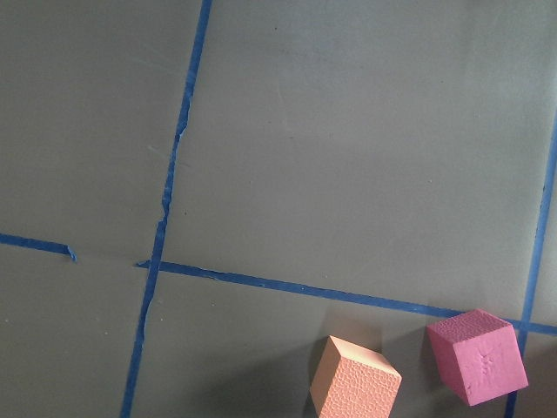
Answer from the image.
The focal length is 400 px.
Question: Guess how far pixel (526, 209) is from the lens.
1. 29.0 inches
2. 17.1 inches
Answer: 2

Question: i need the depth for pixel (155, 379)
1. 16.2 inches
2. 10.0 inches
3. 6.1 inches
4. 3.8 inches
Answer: 1

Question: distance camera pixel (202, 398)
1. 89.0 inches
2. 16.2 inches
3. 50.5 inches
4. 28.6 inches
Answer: 2

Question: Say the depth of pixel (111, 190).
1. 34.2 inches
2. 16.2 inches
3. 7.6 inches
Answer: 2

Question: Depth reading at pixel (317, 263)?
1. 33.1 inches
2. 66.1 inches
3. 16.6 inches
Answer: 3

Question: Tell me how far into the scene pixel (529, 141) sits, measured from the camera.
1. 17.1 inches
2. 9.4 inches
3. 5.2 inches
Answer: 1

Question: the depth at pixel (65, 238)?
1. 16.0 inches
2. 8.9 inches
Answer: 1

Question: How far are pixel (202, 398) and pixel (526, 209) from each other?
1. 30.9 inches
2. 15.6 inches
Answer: 2

